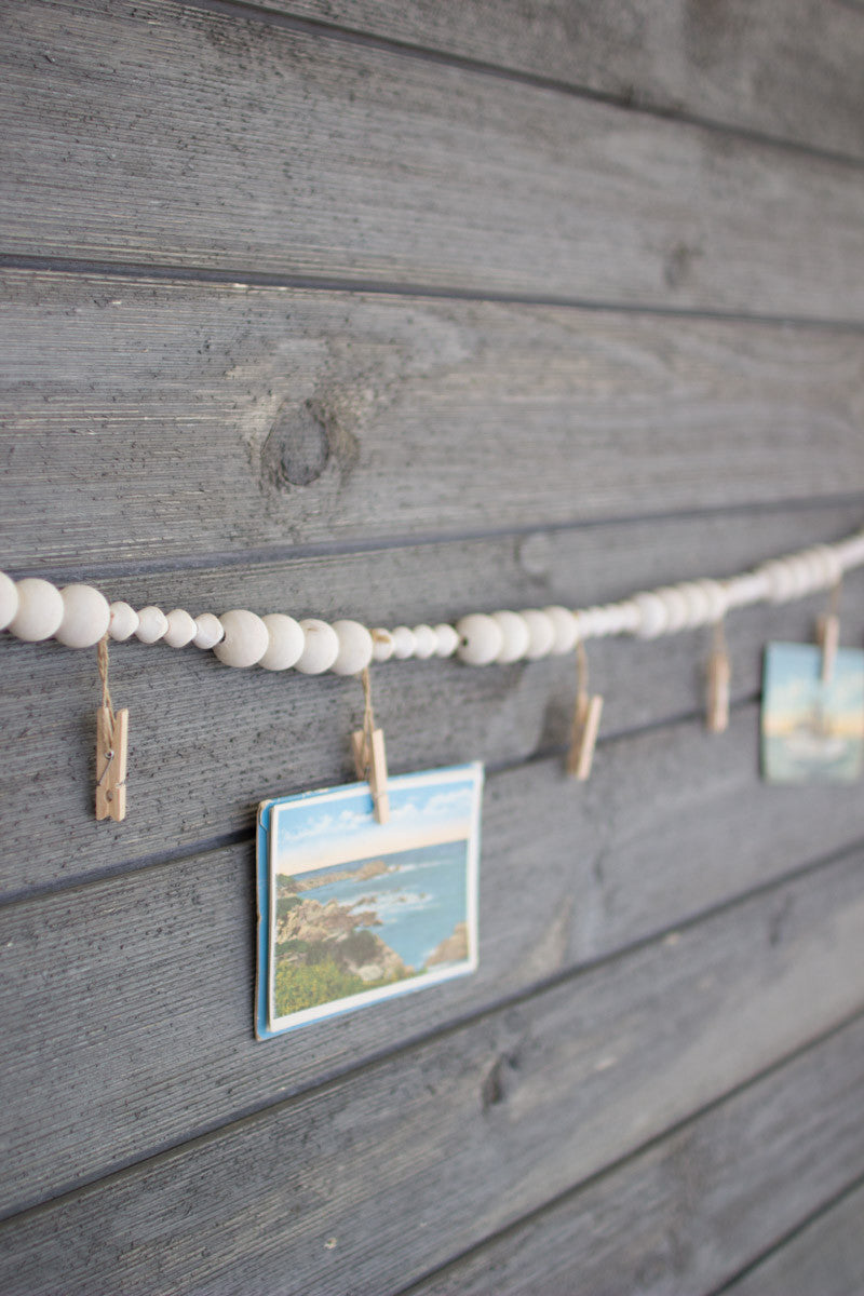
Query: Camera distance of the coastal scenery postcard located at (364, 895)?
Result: 0.557 meters
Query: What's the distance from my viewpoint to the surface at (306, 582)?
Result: 0.537 meters
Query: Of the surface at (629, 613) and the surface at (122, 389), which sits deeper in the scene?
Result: the surface at (629, 613)
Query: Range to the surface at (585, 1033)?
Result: 0.660 meters
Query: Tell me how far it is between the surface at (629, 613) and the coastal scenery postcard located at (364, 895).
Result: 0.173 meters
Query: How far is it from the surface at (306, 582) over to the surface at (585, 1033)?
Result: 0.268 meters
